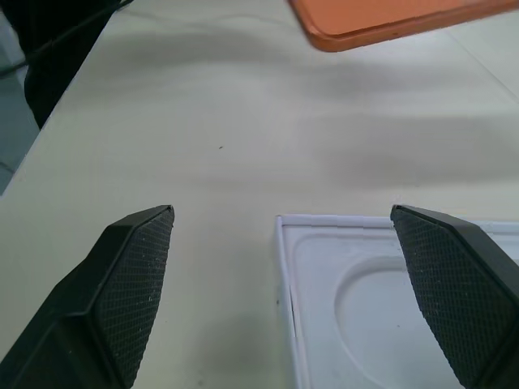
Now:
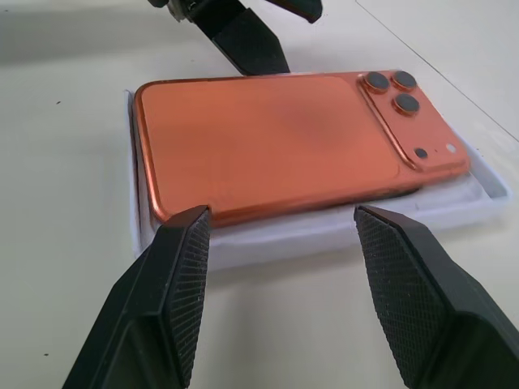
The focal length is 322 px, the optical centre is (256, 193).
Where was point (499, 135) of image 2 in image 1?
out of view
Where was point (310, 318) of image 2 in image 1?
out of view
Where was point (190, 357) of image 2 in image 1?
on the gripper
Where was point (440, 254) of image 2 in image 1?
on the gripper
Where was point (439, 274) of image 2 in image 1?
on the gripper
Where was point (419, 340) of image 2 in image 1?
on the gripper
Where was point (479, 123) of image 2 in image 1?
out of view
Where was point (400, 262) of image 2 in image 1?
on the gripper
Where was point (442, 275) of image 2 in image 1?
on the gripper
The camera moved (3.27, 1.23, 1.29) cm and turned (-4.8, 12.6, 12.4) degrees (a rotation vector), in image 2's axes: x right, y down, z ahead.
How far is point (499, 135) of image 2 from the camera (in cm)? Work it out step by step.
Same point in image 1: out of view, so can't triangulate
Depth by eye ≈ 22.5 cm
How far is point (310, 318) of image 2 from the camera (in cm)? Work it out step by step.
Same point in image 1: out of view, so can't triangulate
Depth by eye ≈ 12.0 cm
